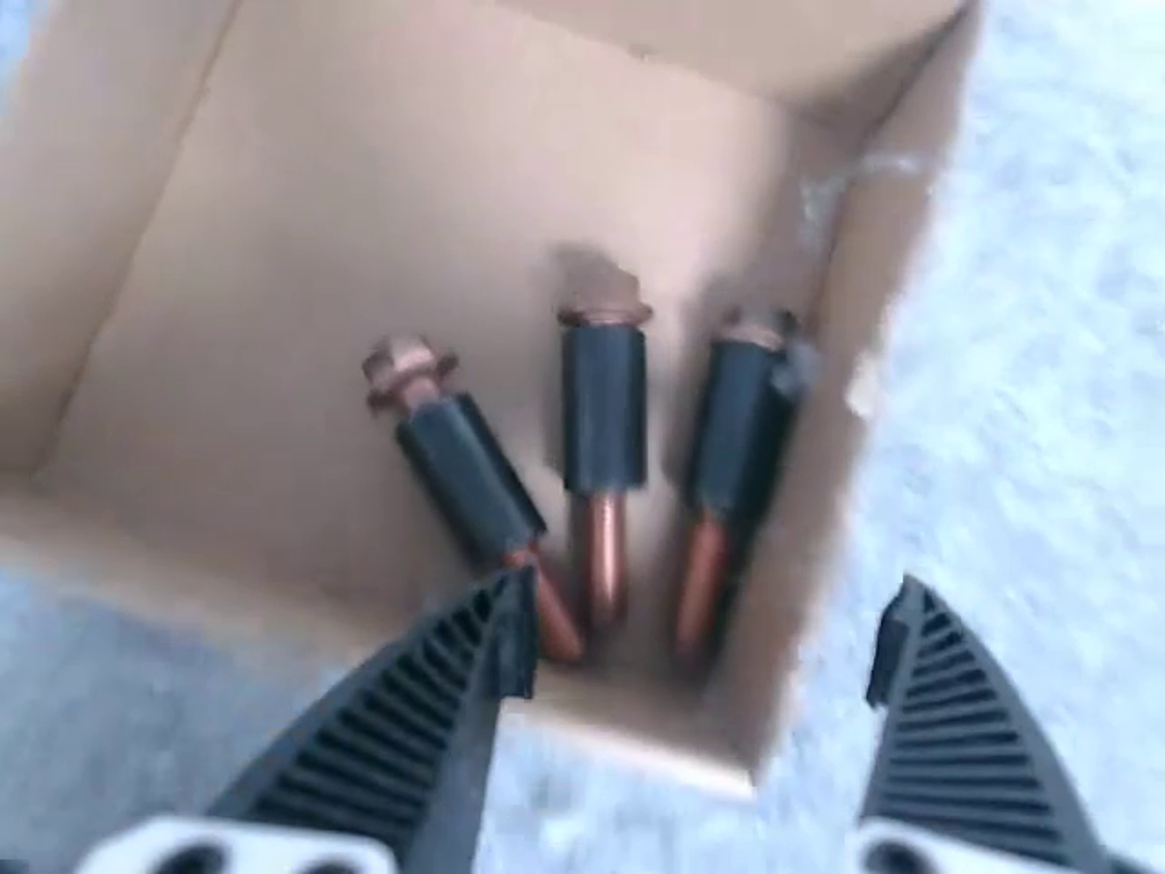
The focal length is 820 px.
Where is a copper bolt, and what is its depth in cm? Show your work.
Pixel: (710, 541)
Edge pixels: (691, 659), (714, 517)
Span in pixels = √((714 - 691)² + (659 - 517)²) = 144 px
Physical span ≈ 3.1 cm
Depth = focal length · physical span / span in pixels = 820 · 3.1 / 144 = 17.7 cm
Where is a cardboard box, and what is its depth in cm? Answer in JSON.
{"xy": [252, 186], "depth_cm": 18.4}
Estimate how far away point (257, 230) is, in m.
0.183
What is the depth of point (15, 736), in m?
0.170
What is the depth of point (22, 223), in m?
0.142
